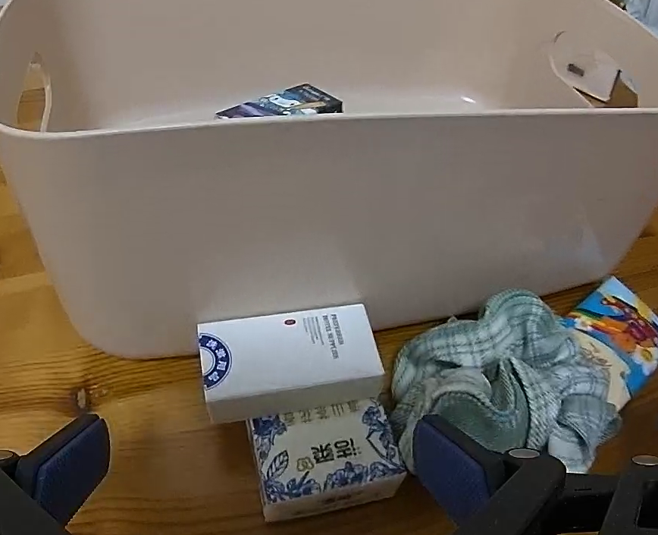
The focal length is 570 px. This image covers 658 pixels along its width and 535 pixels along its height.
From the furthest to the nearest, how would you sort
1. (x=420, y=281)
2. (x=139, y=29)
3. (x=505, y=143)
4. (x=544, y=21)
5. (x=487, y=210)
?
(x=544, y=21)
(x=139, y=29)
(x=420, y=281)
(x=487, y=210)
(x=505, y=143)

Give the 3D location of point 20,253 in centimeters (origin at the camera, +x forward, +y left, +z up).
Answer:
(25.1, 15.2, 0.8)

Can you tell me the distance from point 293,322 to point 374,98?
8.60 inches

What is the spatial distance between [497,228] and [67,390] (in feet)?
0.575

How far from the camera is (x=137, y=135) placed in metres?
0.126

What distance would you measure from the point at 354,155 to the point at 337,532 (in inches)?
4.90

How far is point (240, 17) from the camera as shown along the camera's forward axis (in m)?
0.304

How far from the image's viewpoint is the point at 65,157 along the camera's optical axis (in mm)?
128

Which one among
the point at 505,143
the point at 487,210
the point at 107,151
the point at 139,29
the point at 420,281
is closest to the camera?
the point at 107,151

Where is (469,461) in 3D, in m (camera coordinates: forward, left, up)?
(0.109, -0.030, -0.039)

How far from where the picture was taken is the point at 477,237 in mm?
194

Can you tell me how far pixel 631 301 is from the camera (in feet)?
0.794

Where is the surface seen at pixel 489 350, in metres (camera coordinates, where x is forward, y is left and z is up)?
(0.188, -0.056, -0.028)

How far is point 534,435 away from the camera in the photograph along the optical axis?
16.2 cm

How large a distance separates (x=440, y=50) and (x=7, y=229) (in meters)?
0.289

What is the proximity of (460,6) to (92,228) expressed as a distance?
0.949 feet

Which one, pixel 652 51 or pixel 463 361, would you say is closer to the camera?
pixel 463 361

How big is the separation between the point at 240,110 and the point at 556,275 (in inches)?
6.12

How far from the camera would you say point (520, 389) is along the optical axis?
16.7 cm

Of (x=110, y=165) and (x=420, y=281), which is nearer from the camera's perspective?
(x=110, y=165)

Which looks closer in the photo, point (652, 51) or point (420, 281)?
point (420, 281)

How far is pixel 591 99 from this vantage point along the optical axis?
0.437 metres

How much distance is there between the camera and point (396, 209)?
0.557ft
